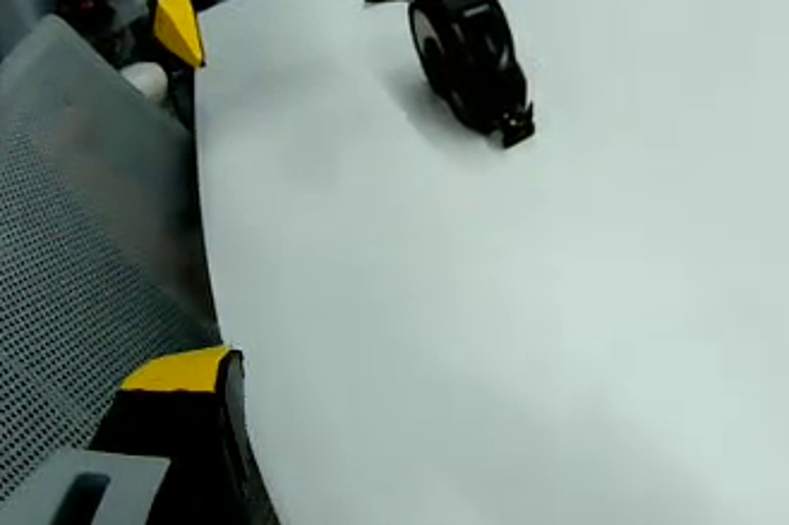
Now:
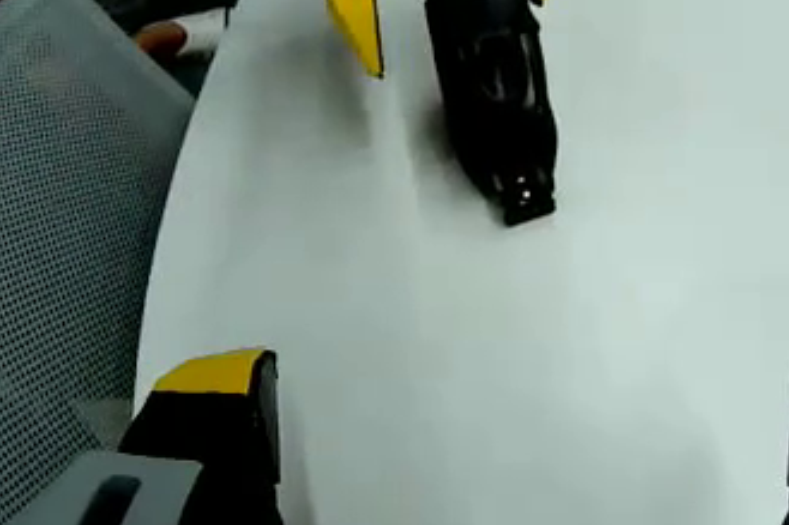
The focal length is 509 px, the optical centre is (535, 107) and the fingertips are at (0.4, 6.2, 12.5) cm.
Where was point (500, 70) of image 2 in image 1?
[488, 36]
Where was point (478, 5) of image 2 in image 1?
[438, 2]
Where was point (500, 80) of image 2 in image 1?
[490, 42]
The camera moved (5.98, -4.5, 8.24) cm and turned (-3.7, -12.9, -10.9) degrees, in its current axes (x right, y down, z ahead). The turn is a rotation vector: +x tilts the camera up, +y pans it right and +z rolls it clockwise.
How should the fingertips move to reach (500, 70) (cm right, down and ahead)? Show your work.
Match in image 1: (488, 36)
Lens distortion: small
Corrected for the turn = (488, 36) rotated by (3.7, 12.9, 10.9) degrees = (620, 5)
Shift in x = 620 − 500 = 120 px
Pixels from centre = 620 − 535 = 85 px
Depth = (focal length × move right − pixels from centre × move ahead) / shift = (509 × 5.98 − 85 × 8.24) / 120 = (3043.82 − 700.4) / 120 = 2343.42 / 120 = 19.5 cm
Right of the camera = (x − centre x) × depth / focal length = (500 − 535) × 19.5 / 509 = -1.3 cm
Down from the camera = (y − centre y) × depth / focal length = (70 − 107) × 19.5 / 509 = -1.4 cm
From the fingertips = (right, down, depth) − fingertips = (-1.3, -1.4, 19.5) − (0.4, 6.2, 12.5) = (-1.7, -7.6, 7.0) cm
Between the fingers? no
